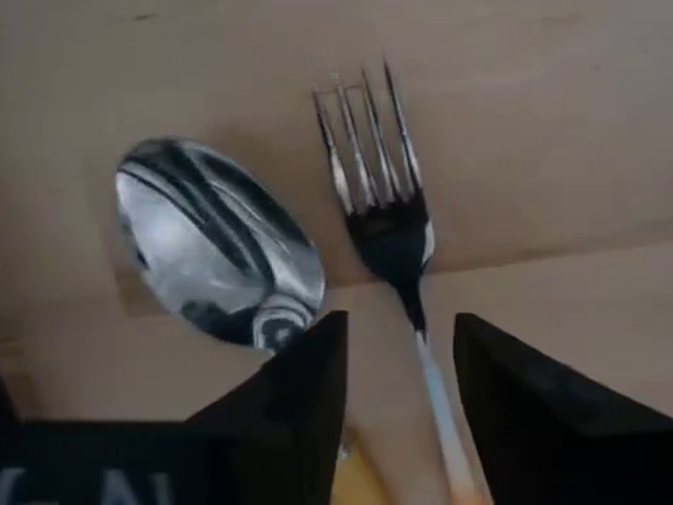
> Tell me which of the spot at pixel (481, 394) and the fork at (376, 211) sits nearer to the lens.
The spot at pixel (481, 394).
> distance from camera to the spoon at (216, 260)? In cm, please.
Approx. 11.2 centimeters.
> Let me know the depth of the spot at pixel (665, 275). In cm, please.
Approx. 12.3 centimeters.
> What distance separates the spot at pixel (578, 160) from the camera? In cm, please.
Approx. 11.3 centimeters.
> What distance is the spot at pixel (13, 258) from the camera at? In cm, please.
Approx. 12.4 centimeters.
> Report the depth value at the spot at pixel (389, 125). In cm, please.
Approx. 11.0 centimeters.
> So how far away from us is the spot at pixel (467, 146) in this picture? In cm, please.
Approx. 11.2 centimeters.
> Guess how far the spot at pixel (450, 167) is from the lens. In cm, please.
Approx. 11.4 centimeters.
